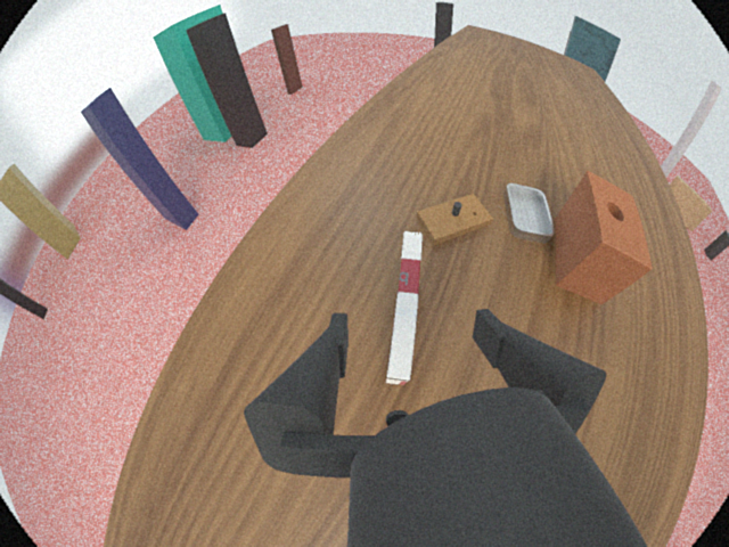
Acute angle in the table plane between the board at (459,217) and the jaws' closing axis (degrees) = 21
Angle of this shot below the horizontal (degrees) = 62
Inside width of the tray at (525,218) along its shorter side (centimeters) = 4.3
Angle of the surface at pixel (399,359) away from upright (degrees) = 90
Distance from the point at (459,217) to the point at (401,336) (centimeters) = 14.1
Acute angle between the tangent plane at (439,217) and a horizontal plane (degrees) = 0
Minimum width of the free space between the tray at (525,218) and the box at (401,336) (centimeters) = 10.7
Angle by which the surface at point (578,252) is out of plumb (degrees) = 0
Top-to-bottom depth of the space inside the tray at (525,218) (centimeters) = 1.0
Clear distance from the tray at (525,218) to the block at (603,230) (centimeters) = 0.9
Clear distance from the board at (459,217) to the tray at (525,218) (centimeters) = 2.0
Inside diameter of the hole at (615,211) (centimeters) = 2.1
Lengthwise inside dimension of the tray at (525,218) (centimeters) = 6.0
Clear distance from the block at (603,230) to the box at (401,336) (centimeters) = 13.8
